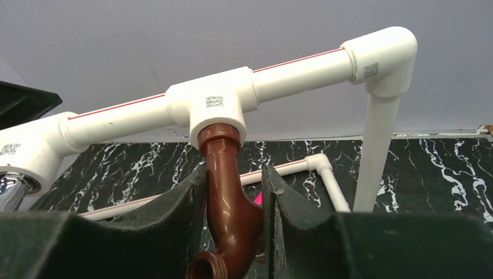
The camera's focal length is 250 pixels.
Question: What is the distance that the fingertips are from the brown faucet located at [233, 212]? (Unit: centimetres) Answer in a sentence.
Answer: The distance from the fingertips to the brown faucet located at [233, 212] is 3.0 cm.

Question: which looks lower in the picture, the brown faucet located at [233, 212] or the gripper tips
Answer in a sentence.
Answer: In the picture, the brown faucet located at [233, 212] appears lower than the gripper tips.

